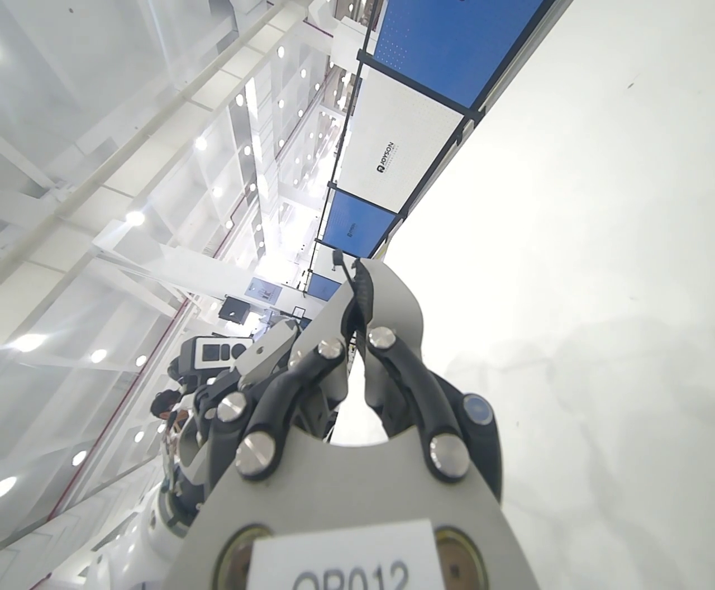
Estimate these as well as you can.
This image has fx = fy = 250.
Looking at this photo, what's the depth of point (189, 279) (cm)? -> Around 340.6cm.
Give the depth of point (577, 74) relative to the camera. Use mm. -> I'd say 228mm.
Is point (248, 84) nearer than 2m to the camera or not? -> No
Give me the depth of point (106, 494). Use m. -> Maybe 4.168m.
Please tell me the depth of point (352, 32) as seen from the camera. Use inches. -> Around 157.2in.
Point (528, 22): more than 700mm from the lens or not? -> Yes
